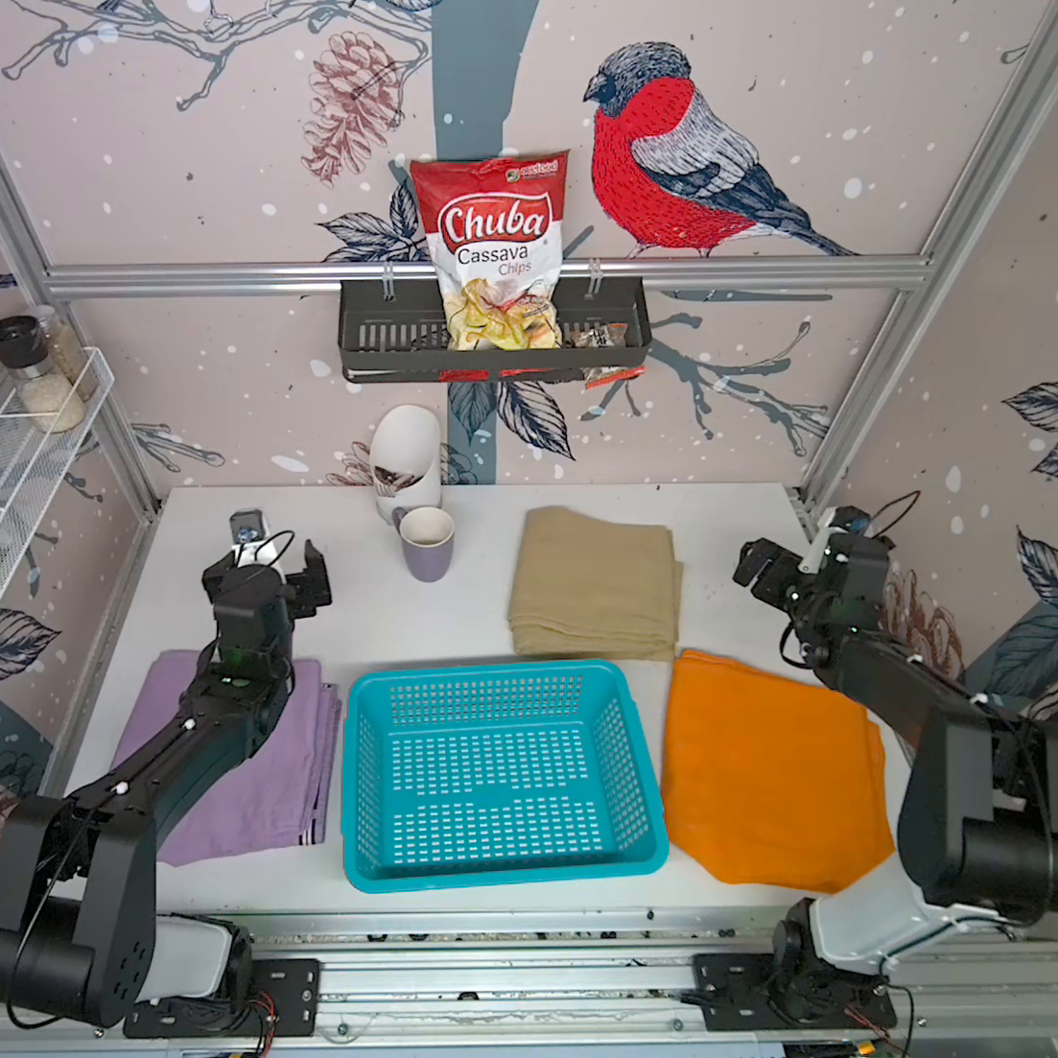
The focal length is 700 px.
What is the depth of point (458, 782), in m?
0.908
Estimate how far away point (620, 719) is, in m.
0.866
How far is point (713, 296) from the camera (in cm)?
102.7
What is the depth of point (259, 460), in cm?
122.9
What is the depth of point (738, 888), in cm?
81.0
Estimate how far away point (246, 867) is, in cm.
83.5
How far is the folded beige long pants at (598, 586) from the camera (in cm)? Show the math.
Edge pixels: (513, 577), (682, 595)
True size ≈ 25.6 cm
Apparent size = sqrt((682 - 513)^2 + (595 - 577)^2) = 170 px
Depth = focal length * true size / apparent size = 700 * 25.6 / 170 = 105.4 cm
